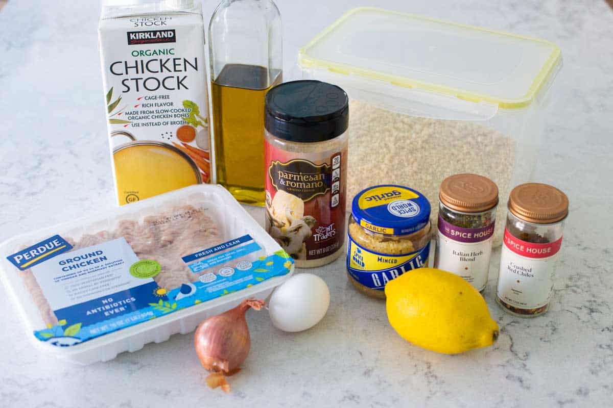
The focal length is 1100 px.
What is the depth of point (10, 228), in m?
0.975
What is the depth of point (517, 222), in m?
0.836
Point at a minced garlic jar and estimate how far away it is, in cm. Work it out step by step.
Pixel: (386, 236)
Edges: (365, 294), (404, 187)
Apparent span = sqrt((404 - 365)^2 + (294 - 187)^2) = 114 px
True span ≈ 9.0 cm
Distance = focal length * true span / apparent span = 1100 * 9.0 / 114 = 86.8 cm
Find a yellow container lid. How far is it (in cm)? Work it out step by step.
Pixel: (434, 57)
Edges: (311, 40), (556, 71)
Apparent span = sqrt((556 - 311)^2 + (71 - 40)^2) = 247 px
True span ≈ 21.6 cm
Distance = focal length * true span / apparent span = 1100 * 21.6 / 247 = 96.2 cm
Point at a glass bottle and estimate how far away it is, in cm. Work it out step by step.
Pixel: (530, 248)
Edges: (519, 315), (541, 184)
Apparent span = sqrt((541 - 519)^2 + (315 - 184)^2) = 133 px
True span ≈ 10.2 cm
Distance = focal length * true span / apparent span = 1100 * 10.2 / 133 = 84.4 cm
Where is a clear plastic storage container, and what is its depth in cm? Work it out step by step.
Pixel: (434, 99)
Edges: (298, 62), (541, 126)
Apparent span = sqrt((541 - 298)^2 + (126 - 62)^2) = 251 px
True span ≈ 21.6 cm
Distance = focal length * true span / apparent span = 1100 * 21.6 / 251 = 94.7 cm
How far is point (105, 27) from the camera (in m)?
0.896
